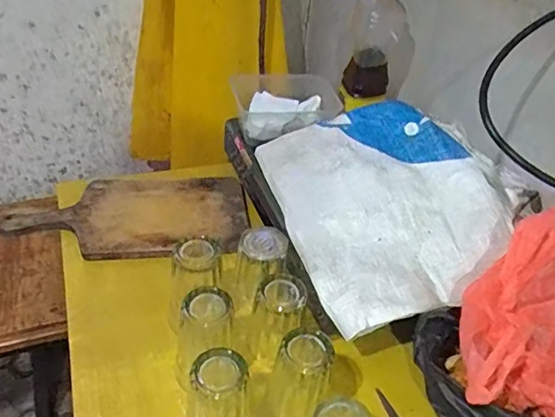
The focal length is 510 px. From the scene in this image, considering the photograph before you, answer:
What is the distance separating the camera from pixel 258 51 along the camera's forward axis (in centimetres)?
107.9

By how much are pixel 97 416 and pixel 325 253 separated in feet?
1.066

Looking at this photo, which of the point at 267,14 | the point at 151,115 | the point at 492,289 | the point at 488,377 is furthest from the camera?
the point at 151,115

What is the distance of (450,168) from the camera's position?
71.0cm

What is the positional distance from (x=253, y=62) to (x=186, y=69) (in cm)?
14.5

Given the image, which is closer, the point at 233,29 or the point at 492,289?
the point at 492,289

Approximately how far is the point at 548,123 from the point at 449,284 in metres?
0.234

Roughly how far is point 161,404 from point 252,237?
221 mm

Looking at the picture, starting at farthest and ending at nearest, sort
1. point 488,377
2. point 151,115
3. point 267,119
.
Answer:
point 151,115 > point 267,119 > point 488,377

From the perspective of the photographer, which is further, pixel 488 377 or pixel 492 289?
pixel 492 289

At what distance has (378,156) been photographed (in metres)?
0.736

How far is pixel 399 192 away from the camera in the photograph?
68.9 cm

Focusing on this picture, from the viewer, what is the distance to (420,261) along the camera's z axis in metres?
0.642

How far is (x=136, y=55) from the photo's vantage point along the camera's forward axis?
3.618 ft

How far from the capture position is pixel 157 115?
3.837 feet

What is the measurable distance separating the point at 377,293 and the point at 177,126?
741mm

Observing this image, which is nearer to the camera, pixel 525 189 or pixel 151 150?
pixel 525 189

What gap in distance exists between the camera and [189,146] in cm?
120.4

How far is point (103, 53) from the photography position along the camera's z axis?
109.3cm

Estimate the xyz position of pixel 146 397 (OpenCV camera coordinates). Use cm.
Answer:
(-15.3, 22.0, 59.5)

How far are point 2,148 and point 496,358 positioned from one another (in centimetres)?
111.2

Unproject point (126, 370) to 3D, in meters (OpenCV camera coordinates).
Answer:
(-0.183, 0.196, 0.618)

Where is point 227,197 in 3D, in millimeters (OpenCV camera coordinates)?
(-84, -18, 850)
